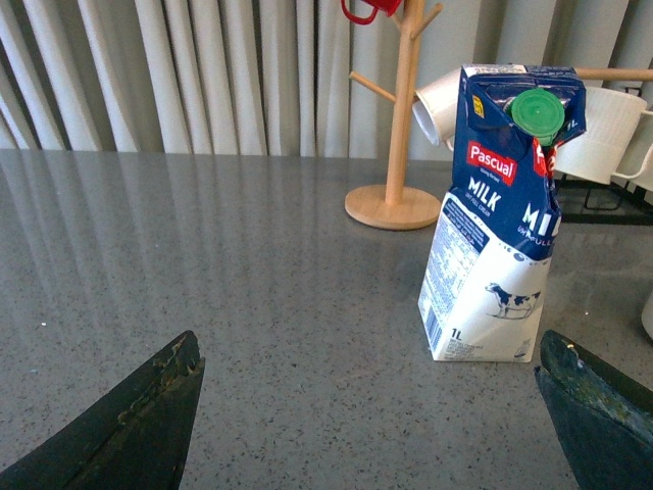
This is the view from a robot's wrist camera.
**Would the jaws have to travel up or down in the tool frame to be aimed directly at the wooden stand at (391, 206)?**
down

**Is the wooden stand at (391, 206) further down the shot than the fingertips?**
no

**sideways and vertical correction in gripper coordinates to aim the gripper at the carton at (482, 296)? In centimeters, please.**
9.1 cm right / 8.5 cm down

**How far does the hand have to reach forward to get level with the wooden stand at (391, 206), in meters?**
0.403 m

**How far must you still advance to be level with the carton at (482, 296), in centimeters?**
13.3 cm

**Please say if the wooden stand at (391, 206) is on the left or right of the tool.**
right

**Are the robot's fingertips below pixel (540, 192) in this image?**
yes

